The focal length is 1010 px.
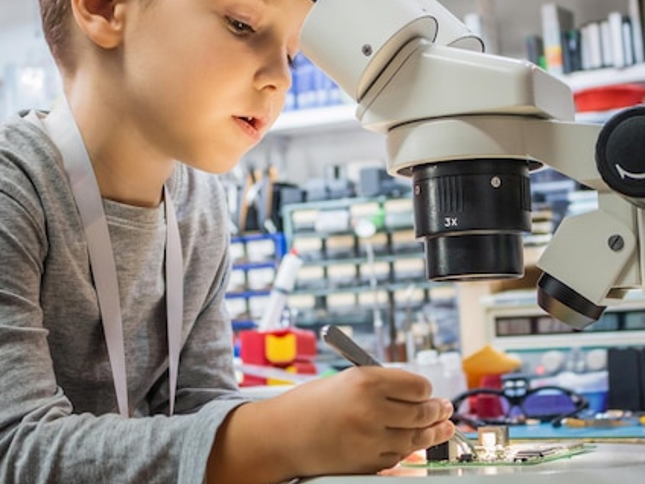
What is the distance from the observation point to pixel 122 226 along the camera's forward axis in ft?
2.57

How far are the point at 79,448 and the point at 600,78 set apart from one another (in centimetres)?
211

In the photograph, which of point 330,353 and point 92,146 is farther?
point 330,353

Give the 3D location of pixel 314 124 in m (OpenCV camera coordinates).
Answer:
(-0.02, -0.32, 2.71)

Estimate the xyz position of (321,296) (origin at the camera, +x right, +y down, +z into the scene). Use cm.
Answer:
(0, 13, 248)

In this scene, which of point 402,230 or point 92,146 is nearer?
point 92,146

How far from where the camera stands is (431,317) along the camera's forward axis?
2442 mm

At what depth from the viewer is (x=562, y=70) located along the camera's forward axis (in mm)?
2483

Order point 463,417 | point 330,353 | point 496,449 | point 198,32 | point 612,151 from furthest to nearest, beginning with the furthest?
point 330,353 > point 463,417 > point 198,32 > point 496,449 > point 612,151

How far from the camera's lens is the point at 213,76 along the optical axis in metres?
0.71

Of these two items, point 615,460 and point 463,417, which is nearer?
point 615,460

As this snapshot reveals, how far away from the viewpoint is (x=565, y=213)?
87.7 inches

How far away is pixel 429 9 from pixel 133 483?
0.31 meters

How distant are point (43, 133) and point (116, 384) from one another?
0.19m

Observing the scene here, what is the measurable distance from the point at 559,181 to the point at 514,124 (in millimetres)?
1757

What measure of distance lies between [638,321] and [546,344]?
0.60ft

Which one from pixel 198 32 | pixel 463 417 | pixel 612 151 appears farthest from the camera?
pixel 463 417

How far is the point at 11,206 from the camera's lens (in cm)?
65

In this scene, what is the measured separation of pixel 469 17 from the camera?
262cm

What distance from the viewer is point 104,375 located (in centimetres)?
75

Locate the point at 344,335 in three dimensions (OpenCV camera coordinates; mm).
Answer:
(12, 51, 553)

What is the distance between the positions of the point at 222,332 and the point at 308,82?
192cm

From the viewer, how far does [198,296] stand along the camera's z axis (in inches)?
34.9
